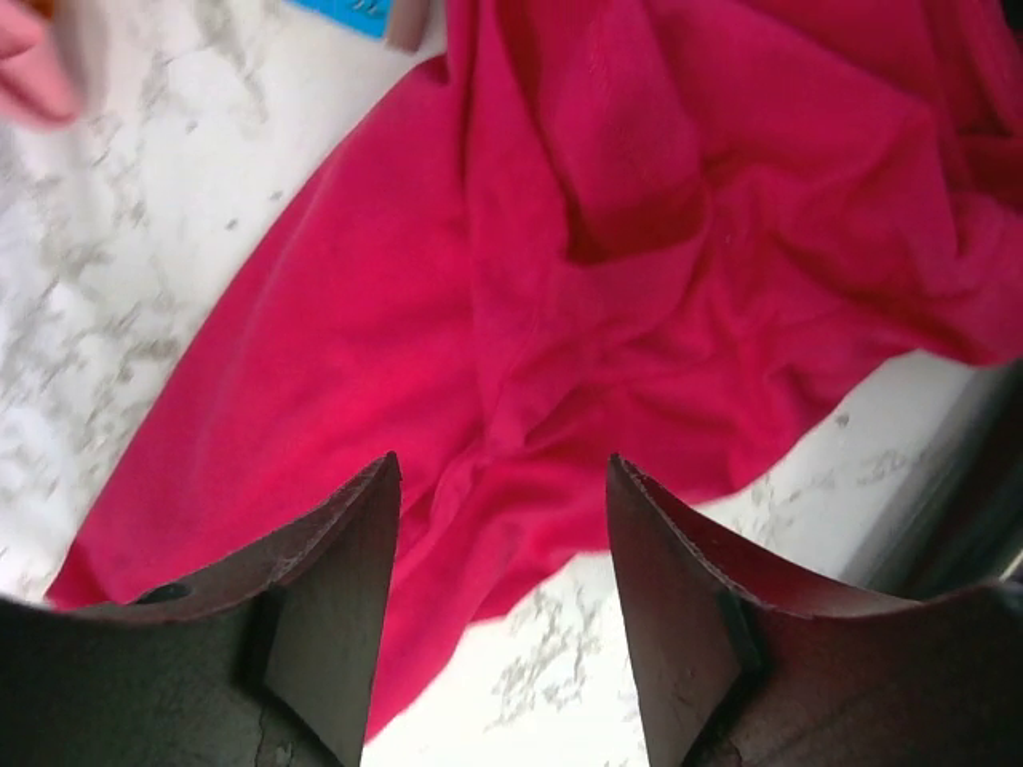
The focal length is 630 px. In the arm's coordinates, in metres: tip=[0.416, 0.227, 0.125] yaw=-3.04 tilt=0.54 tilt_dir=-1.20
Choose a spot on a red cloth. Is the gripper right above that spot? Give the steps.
Red cloth: at (636, 227)
Spot straight below the gripper: (533, 376)
Offset right in the picture: about 0.031 m
Offset up in the picture: about 0.050 m
Picture right, in the arm's axes = (cos(yaw), sin(yaw)) = (cos(-3.04), sin(-3.04)) = (-0.995, -0.101)
Picture up, in the arm's axes = (-sin(yaw), cos(yaw)) = (0.101, -0.995)
Move = offset right * picture right + offset up * picture up = 0.031 * (-0.995, -0.101) + 0.050 * (0.101, -0.995) = (-0.026, -0.053) m
Goal = tip + move = (0.416, 0.227) + (-0.026, -0.053) = (0.390, 0.174) m
Distance to move = sqrt((-0.026)^2 + (-0.053)^2) = 0.059 m
Lined up (within 0.02 m)? 0.059 >= 0.02, so no
